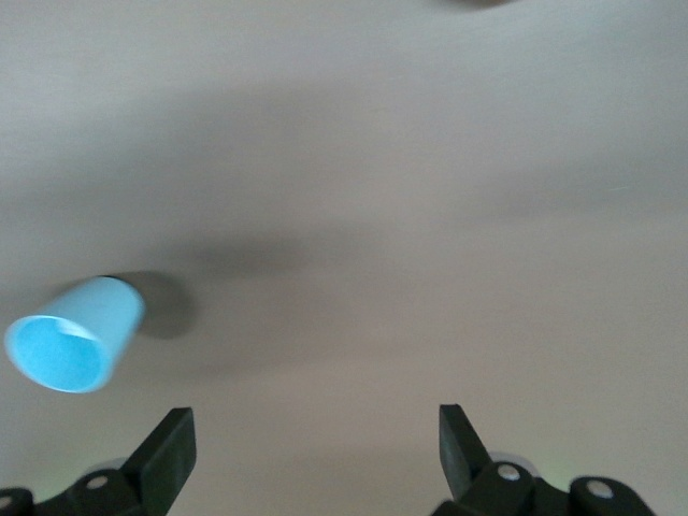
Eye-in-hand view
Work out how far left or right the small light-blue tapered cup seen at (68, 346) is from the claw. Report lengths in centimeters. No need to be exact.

22 cm left.

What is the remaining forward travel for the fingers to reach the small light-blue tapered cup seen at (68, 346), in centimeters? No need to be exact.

Approx. 18 cm.

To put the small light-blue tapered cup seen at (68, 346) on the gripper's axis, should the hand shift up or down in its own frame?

Down.

